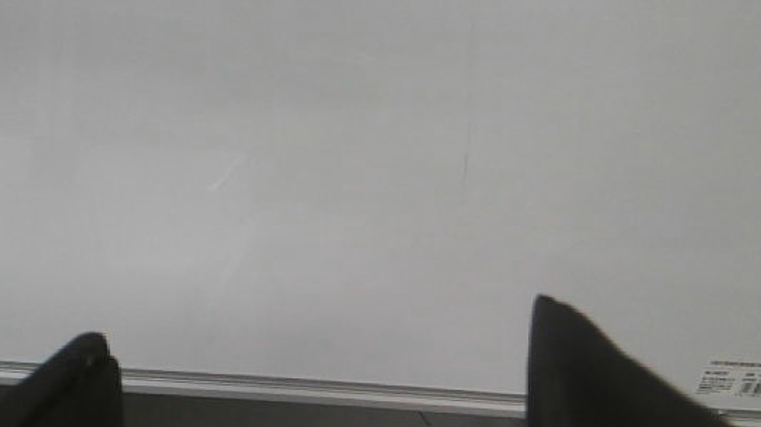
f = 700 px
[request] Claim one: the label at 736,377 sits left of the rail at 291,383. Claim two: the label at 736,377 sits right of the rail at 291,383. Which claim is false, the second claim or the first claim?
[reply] the first claim
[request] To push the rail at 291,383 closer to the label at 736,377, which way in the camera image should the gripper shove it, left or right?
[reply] right
